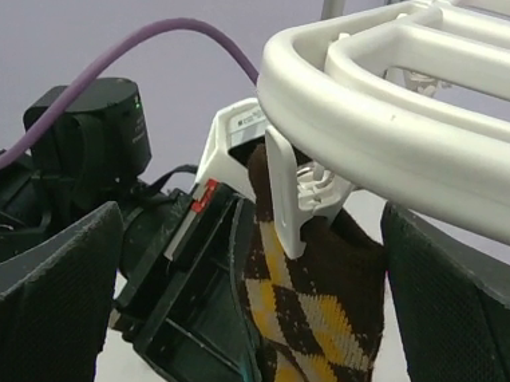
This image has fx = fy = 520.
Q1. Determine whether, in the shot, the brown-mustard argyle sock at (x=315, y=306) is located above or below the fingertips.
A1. The brown-mustard argyle sock at (x=315, y=306) appears below the fingertips in the shot.

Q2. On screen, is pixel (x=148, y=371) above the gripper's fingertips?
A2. No.

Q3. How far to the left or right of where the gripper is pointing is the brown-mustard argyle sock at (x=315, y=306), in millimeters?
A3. Something like 21 mm right.

